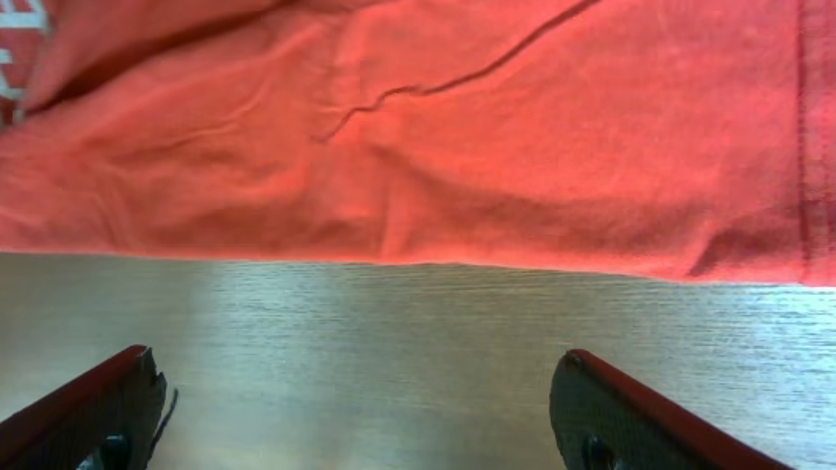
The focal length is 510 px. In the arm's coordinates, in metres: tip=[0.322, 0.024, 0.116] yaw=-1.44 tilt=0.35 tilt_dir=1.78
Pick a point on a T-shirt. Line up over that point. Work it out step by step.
T-shirt: pixel (509, 89)
Spot straight below the gripper: (466, 146)
Error right in the image ≈ 0.013 m
Error up in the image ≈ 0.025 m
Image right, in the arm's axes = (cos(yaw), sin(yaw)) = (cos(-1.44), sin(-1.44)) = (0.130, -0.991)
Image up, in the arm's axes = (-sin(yaw), cos(yaw)) = (0.991, 0.130)
Move = error right × image right + error up × image up = 0.013 × (0.130, -0.991) + 0.025 × (0.991, 0.130) = (0.026, -0.010) m
Goal = tip + move = (0.322, 0.024) + (0.026, -0.010) = (0.348, 0.014) m
Distance to move = √(0.026² + (-0.010)²) = 0.028 m
Lined up before moving (within 0.02 m)? 0.028 ≥ 0.02, so no
